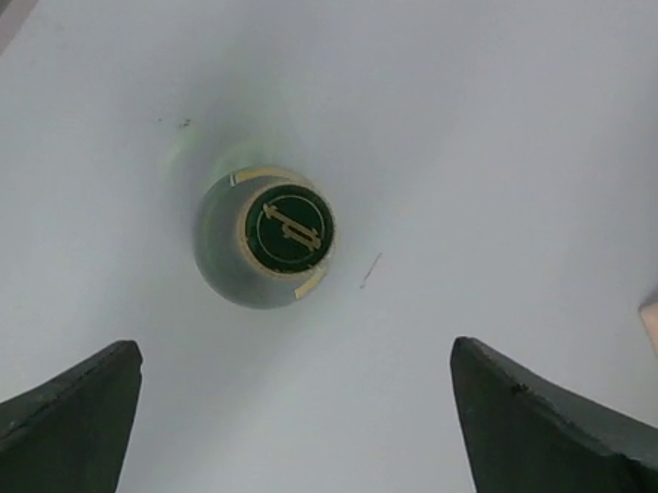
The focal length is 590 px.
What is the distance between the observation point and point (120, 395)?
13.1 centimetres

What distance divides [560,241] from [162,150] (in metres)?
0.25

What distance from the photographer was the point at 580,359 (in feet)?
1.25

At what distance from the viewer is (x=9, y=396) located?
0.32 meters

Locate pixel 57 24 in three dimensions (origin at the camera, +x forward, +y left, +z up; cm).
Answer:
(32.5, 15.2, 12.4)

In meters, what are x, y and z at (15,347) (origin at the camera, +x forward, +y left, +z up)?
(0.321, 0.179, -0.058)

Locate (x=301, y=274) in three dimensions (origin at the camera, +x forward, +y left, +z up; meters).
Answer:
(0.166, 0.008, -0.008)

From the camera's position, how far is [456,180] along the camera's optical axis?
0.37 m

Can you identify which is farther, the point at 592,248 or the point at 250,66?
the point at 592,248

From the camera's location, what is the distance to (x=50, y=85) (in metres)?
0.32

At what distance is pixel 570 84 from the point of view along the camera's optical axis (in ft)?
1.24

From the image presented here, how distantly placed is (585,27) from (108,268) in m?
0.33

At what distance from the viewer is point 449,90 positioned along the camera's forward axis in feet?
1.20

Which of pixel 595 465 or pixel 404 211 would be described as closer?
pixel 595 465

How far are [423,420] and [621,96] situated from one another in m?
0.24

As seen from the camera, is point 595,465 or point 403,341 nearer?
point 595,465

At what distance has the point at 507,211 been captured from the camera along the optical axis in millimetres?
371

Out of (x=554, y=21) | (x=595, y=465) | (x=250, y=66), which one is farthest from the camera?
(x=554, y=21)

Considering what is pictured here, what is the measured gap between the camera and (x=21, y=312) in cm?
32.2

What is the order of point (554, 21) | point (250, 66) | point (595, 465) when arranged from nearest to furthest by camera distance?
point (595, 465)
point (250, 66)
point (554, 21)

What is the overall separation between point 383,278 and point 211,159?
12.5cm

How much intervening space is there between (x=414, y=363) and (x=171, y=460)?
0.521 feet

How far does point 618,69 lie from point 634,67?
1.1 centimetres
